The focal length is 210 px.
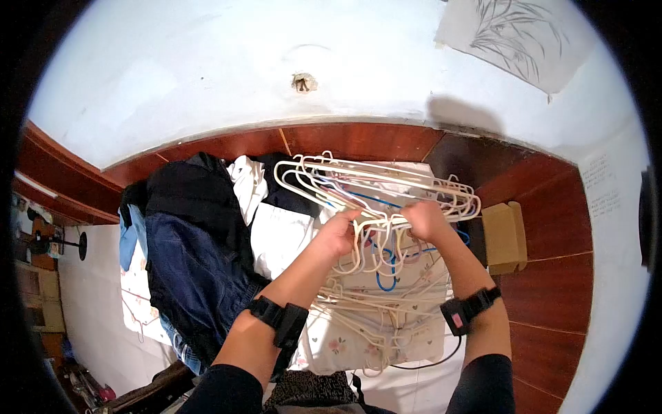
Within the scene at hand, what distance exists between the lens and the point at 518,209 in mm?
928

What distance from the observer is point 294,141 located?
0.504 meters

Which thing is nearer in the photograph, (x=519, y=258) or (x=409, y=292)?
(x=409, y=292)

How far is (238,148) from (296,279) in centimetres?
40.2

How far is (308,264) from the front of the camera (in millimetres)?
348

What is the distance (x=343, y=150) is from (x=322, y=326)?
470mm

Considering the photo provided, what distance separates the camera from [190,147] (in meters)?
0.491

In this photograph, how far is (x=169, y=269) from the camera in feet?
1.393

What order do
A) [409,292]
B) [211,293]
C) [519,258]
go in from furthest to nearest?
[519,258], [409,292], [211,293]

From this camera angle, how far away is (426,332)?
491 millimetres

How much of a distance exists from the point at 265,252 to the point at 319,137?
307mm

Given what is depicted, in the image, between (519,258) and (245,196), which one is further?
(519,258)

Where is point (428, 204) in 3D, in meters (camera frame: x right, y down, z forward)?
(0.199, -0.032, 0.412)

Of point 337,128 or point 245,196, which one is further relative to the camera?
point 245,196

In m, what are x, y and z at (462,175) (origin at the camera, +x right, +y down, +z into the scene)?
(0.835, -0.285, 1.158)

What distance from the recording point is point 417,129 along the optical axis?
0.448 meters

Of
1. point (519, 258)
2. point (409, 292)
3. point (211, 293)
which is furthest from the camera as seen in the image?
point (519, 258)

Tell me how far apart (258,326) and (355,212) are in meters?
0.279

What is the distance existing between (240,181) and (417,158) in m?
0.520

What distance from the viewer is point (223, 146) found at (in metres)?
0.508

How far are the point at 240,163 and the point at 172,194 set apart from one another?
23.2 centimetres

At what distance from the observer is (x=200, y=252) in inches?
17.25

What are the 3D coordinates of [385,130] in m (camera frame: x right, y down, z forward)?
(0.125, -0.213, 0.466)
